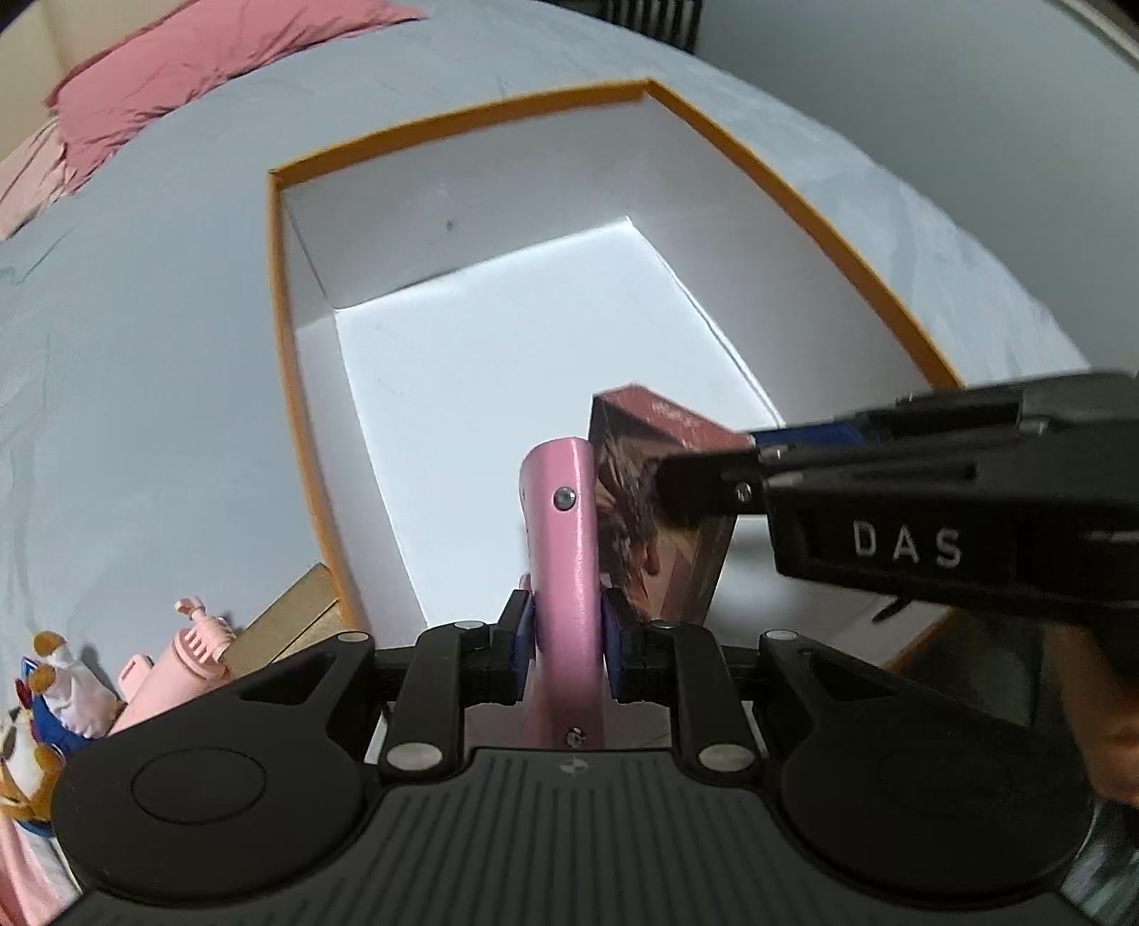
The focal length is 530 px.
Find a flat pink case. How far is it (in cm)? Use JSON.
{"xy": [562, 542], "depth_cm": 13.5}
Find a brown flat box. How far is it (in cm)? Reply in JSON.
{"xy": [292, 627], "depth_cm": 16.4}
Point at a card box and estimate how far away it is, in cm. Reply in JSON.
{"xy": [662, 528], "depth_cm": 15.7}
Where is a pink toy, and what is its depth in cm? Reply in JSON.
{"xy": [189, 662], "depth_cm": 17.0}
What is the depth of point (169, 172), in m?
0.42
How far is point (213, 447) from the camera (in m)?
0.26
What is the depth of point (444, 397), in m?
0.27
